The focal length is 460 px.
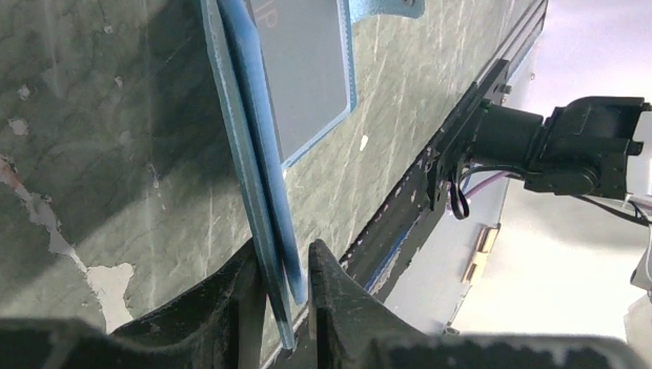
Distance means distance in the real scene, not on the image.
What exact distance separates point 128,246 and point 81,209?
0.025 metres

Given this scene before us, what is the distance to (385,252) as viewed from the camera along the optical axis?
1.283 feet

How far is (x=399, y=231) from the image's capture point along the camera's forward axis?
0.402 m

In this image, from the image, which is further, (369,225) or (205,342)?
(369,225)

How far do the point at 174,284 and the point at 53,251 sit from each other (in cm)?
5.7

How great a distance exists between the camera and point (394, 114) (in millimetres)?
317

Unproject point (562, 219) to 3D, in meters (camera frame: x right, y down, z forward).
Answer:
(0.516, 0.076, 1.012)

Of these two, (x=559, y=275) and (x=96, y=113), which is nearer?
(x=96, y=113)

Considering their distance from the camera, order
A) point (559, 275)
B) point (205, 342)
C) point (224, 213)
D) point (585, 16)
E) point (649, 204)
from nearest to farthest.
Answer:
point (205, 342)
point (224, 213)
point (585, 16)
point (649, 204)
point (559, 275)

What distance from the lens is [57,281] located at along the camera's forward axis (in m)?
0.135

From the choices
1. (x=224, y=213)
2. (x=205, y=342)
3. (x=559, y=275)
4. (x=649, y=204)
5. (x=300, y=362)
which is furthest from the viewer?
(x=559, y=275)

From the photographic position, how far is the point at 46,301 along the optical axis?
5.28 inches

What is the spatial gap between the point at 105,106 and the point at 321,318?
0.093 metres

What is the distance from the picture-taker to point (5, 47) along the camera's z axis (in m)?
0.105

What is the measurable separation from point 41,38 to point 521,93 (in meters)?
0.685

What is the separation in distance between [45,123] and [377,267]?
0.305m

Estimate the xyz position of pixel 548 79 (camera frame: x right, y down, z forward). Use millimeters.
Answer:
(343, -162, 715)

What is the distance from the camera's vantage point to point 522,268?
38.64 inches

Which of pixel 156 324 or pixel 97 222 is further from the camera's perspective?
pixel 97 222

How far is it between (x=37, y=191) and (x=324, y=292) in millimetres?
86

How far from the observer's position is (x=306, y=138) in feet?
0.677

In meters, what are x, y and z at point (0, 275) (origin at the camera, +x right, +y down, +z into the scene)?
(-0.090, 0.025, 0.120)

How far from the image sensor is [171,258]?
0.174 metres
